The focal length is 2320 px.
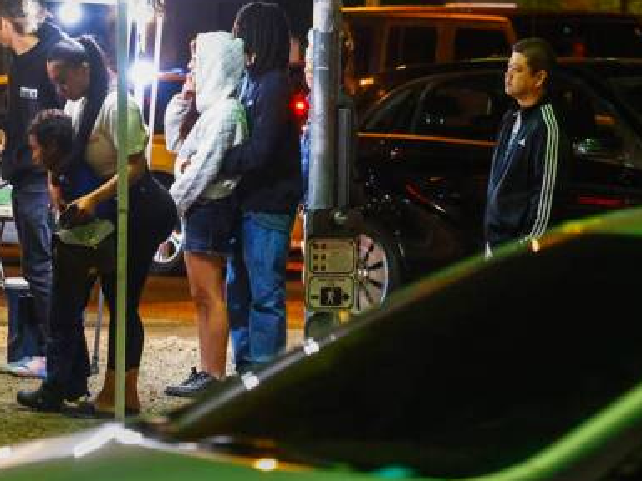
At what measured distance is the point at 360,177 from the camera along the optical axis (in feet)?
51.0

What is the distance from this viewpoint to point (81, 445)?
478 cm

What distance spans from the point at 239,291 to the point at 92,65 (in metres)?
1.67

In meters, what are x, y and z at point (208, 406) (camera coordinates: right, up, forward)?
(-0.24, -0.36, 5.03)

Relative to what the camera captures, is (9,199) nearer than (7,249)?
Yes

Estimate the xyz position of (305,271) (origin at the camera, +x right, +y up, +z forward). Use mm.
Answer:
(-69, -134, 10055)

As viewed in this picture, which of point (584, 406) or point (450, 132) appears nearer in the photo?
point (584, 406)

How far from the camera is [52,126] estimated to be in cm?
1168

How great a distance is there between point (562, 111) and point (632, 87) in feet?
10.2

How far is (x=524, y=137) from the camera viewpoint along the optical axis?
36.0 ft

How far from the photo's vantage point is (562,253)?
4.95 m

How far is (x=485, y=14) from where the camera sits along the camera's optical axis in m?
20.4

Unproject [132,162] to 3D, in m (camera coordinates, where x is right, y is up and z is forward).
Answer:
(-0.94, 0.39, 11.56)

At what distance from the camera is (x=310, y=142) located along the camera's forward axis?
10.7m

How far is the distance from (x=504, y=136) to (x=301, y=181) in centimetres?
169

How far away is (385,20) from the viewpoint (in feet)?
68.5

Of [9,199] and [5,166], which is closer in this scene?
[5,166]

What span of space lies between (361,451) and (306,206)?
6144 mm

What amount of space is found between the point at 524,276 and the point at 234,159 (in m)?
7.32

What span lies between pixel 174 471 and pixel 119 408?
6.71 meters

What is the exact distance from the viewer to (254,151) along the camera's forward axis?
40.0 feet

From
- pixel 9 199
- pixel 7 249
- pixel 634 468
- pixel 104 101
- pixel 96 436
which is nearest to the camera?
pixel 634 468

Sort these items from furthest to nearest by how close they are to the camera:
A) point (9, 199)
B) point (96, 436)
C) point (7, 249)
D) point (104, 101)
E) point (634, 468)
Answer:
point (7, 249), point (9, 199), point (104, 101), point (96, 436), point (634, 468)
